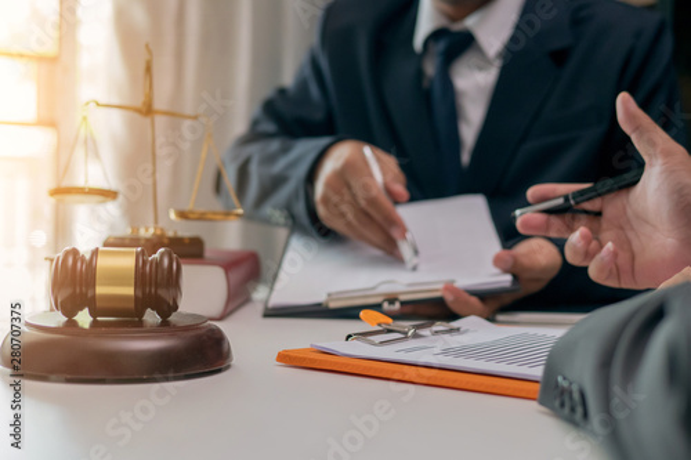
Question: Tell me the distance from the viewpoint to the document page seen at column 375, row 270.
Answer: 110.4 centimetres.

Question: What's the range from the camera to the red hardcover book?
Answer: 102.0 centimetres.

Question: i need the depth for the black pen seen at column 582, row 195
Answer: 97.1 centimetres.

